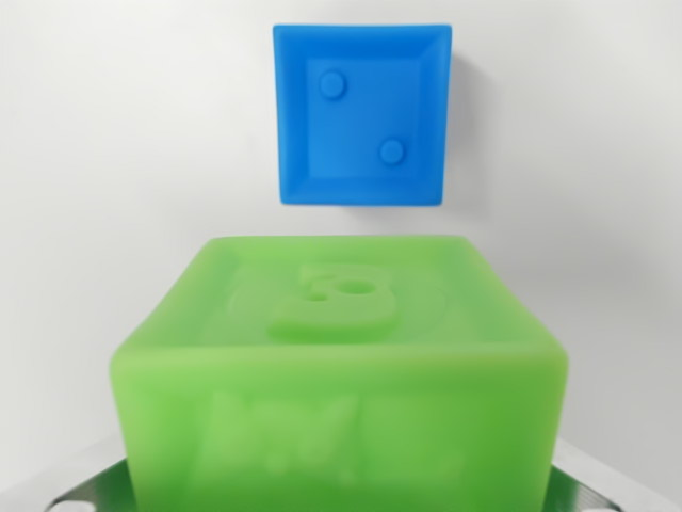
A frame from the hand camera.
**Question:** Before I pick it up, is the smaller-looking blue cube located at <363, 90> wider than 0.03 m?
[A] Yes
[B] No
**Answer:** A

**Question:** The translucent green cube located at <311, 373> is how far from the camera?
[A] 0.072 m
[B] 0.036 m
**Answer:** A

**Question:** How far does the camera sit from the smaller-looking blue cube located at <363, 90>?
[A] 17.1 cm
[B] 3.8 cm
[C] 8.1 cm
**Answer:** A

